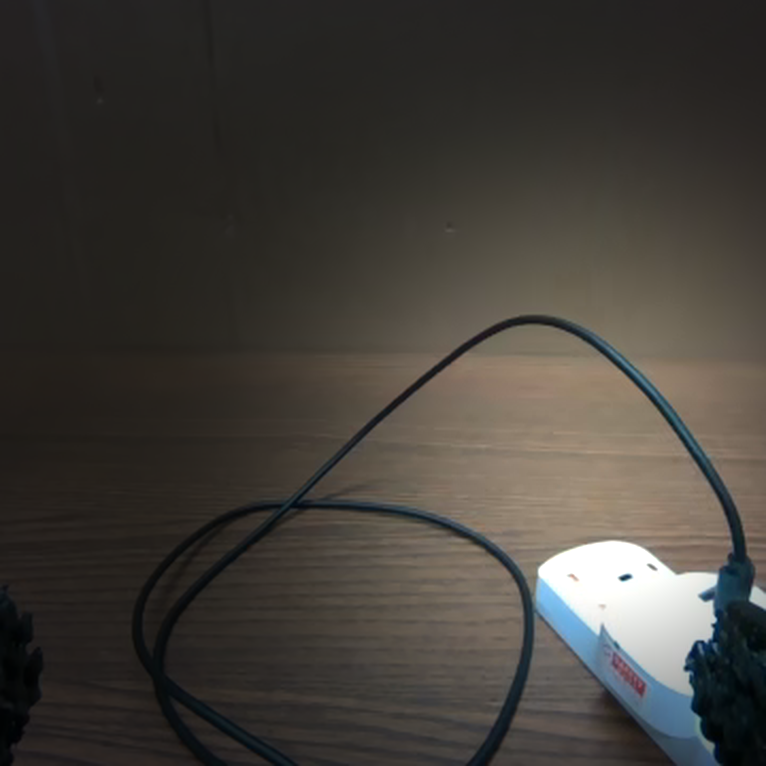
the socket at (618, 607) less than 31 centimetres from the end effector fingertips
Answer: yes
